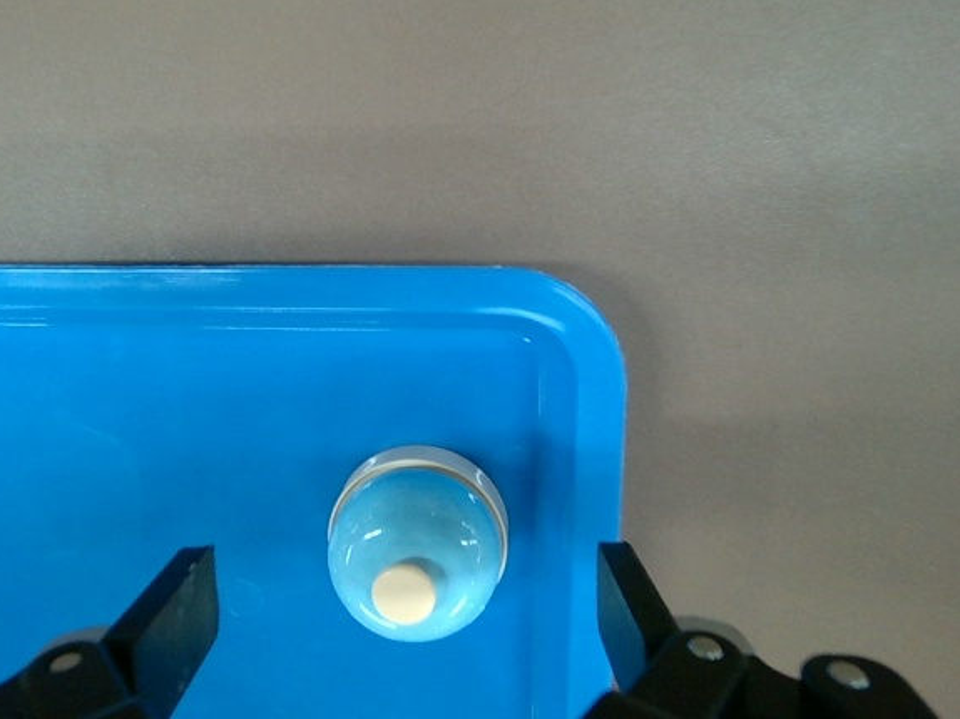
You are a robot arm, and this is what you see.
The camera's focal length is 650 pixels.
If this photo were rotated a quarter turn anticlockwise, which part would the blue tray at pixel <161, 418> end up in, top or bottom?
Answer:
Bottom
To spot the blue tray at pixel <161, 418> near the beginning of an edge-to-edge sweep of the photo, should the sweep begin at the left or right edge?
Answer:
Left
